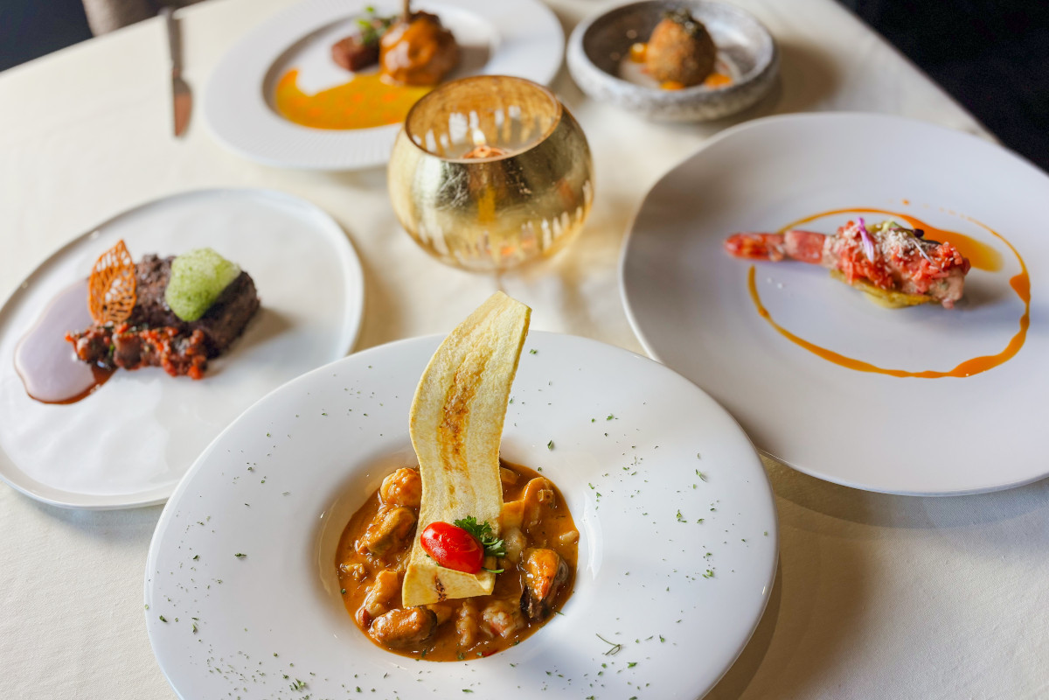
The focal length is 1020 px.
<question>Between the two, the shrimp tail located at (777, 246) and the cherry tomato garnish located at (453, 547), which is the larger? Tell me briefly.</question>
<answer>I'd go with the shrimp tail.</answer>
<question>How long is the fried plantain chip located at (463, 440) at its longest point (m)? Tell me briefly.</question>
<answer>0.133 metres.</answer>
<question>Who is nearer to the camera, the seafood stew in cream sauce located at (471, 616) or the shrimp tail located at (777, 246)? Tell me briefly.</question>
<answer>It looks like the seafood stew in cream sauce is nearer.</answer>
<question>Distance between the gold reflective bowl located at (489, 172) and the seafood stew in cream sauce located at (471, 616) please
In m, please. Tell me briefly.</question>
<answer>Estimated: 0.229 metres.</answer>
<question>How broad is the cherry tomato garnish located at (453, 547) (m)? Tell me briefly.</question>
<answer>Something like 0.018 metres.</answer>
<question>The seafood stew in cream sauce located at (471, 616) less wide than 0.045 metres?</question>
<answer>nope</answer>
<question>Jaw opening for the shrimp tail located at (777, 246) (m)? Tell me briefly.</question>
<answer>I'd put it at 0.017 metres.</answer>
